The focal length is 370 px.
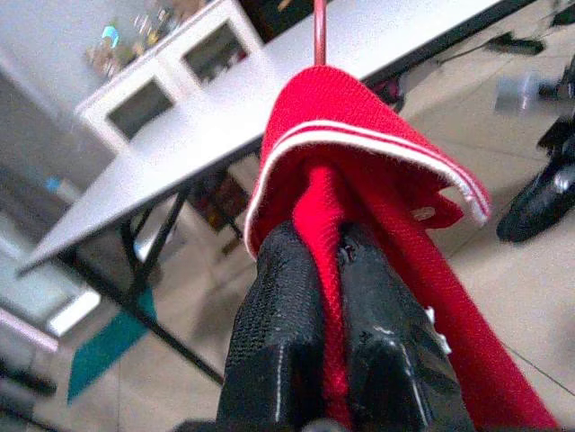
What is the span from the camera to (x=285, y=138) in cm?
8.2

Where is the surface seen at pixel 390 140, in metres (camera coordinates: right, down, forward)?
(0.021, -0.015, 0.075)

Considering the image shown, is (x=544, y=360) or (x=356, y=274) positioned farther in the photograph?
(x=544, y=360)

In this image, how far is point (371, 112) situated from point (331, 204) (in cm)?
2.4

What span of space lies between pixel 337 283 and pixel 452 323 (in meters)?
0.040

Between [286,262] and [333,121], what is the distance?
0.034 metres

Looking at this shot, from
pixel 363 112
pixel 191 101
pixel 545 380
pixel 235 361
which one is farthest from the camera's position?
pixel 191 101

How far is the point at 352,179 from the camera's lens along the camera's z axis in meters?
0.086

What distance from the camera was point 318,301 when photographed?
0.060m

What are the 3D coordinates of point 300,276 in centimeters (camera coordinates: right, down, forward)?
(0.2, 1.0, 6.2)

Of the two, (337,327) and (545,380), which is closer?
(337,327)

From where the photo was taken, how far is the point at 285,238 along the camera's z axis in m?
0.073

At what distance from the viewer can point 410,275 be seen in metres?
0.088

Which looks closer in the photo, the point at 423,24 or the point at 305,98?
the point at 305,98

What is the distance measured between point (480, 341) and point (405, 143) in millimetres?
53

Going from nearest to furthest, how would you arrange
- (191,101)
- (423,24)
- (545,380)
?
1. (423,24)
2. (545,380)
3. (191,101)

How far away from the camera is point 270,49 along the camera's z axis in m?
0.944

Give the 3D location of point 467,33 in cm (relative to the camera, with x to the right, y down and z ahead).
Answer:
(21.5, -22.0, 43.8)

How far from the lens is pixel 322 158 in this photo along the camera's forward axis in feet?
0.280

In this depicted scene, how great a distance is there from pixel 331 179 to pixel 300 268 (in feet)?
0.084

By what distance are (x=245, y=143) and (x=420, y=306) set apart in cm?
50.1

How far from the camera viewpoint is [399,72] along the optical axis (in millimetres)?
474

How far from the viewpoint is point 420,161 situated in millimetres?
71
